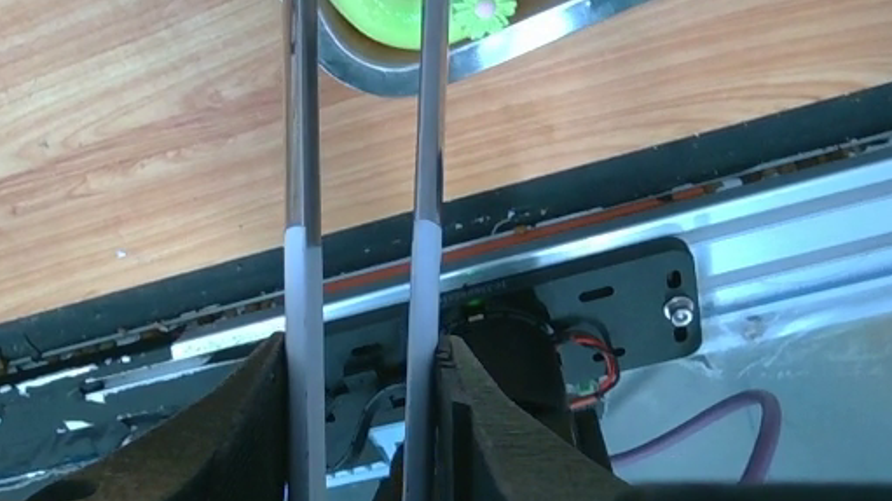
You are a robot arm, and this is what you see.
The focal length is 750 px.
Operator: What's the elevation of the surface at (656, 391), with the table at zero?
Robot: 0 mm
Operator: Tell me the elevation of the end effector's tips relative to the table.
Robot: 165 mm
